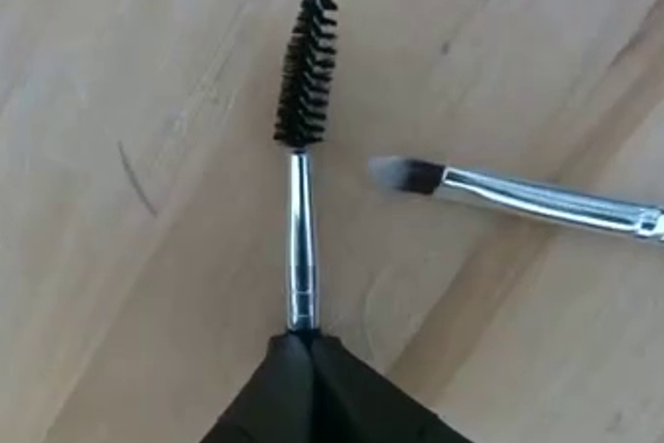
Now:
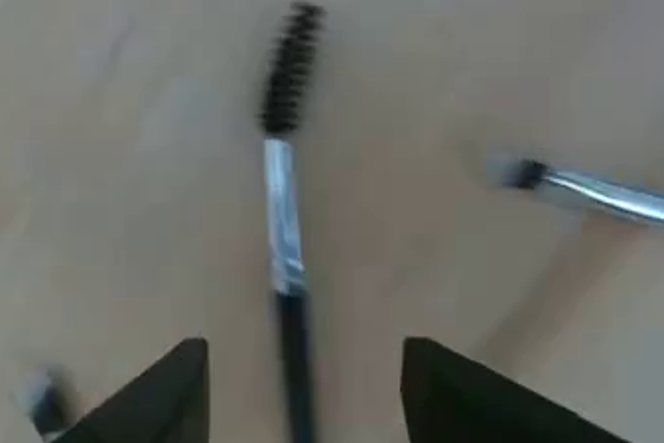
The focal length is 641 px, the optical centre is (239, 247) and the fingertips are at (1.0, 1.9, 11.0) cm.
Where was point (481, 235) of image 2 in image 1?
[378, 245]
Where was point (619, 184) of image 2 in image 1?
[523, 181]
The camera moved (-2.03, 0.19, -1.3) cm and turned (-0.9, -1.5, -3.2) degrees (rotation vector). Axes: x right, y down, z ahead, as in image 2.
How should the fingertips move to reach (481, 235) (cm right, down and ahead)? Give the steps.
In image 1: (378, 245)
Lens distortion: small
With the camera's turn undone = (378, 245) rotated by (0.9, 1.5, 3.2) degrees = (396, 243)
Parallax in x = 396 - 481 = -85 px
Pixels from centre = 396 - 239 = 157 px
Depth = (focal length * move right - pixels from centre * move ahead) / parallax = (641 * (-2.03) - 157 * (-1.3)) / (-85) = (-1301.23 - (-204.1)) / (-85) = -1097.13 / (-85) = 12.9 cm
Right of the camera = (x - centre x) * depth / focal length = (481 - 239) * 12.9 / 641 = 4.9 cm
Down from the camera = (y - centre y) * depth / focal length = (235 - 247) * 12.9 / 641 = -0.2 cm
Offset = (right, down, depth) - fingertips = (4.9, -0.2, 12.9) - (1.0, 1.9, 11.0) = (3.9, -2.1, 1.9) cm
Between the fingers? no
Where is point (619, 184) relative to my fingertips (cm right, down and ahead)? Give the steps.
In image 1: (523, 181)
Lens distortion: small
With the camera's turn undone = (523, 181) rotated by (0.9, 1.5, 3.2) degrees = (547, 187)
Parallax in x = 547 - 619 = -72 px
Pixels from centre = 547 - 239 = 308 px
Depth = (focal length * move right - pixels from centre * move ahead) / parallax = (641 * (-2.03) - 308 * (-1.3)) / (-72) = (-1301.23 - (-400.4)) / (-72) = -900.83 / (-72) = 12.5 cm
Right of the camera = (x - centre x) * depth / focal length = (619 - 239) * 12.5 / 641 = 7.4 cm
Down from the camera = (y - centre y) * depth / focal length = (184 - 247) * 12.5 / 641 = -1.2 cm
Offset = (right, down, depth) - fingertips = (7.4, -1.2, 12.5) - (1.0, 1.9, 11.0) = (6.4, -3.1, 1.5) cm
Between the fingers? no
